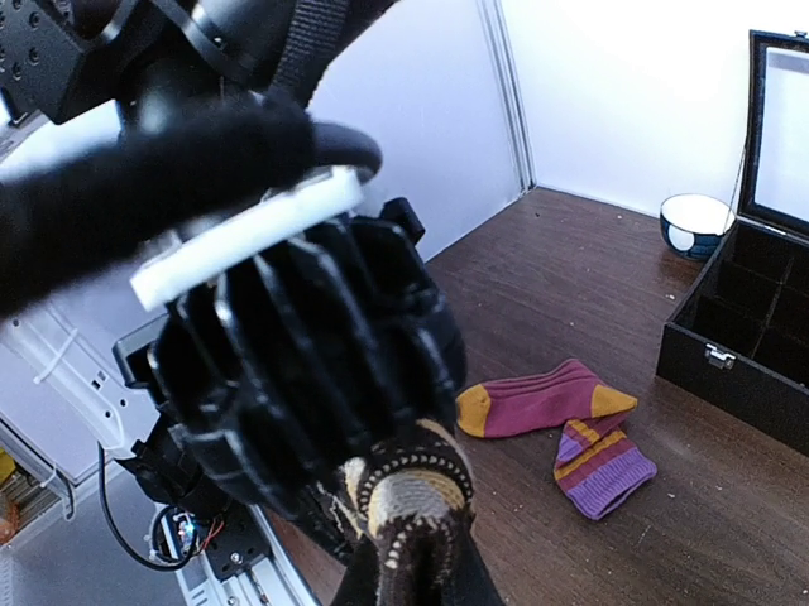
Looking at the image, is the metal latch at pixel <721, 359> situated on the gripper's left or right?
Right, I think.

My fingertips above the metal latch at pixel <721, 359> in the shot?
No.

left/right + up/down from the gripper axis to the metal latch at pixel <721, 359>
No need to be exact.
The gripper should go 28 cm right and 9 cm down.

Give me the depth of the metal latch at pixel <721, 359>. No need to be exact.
Approximately 31 cm.

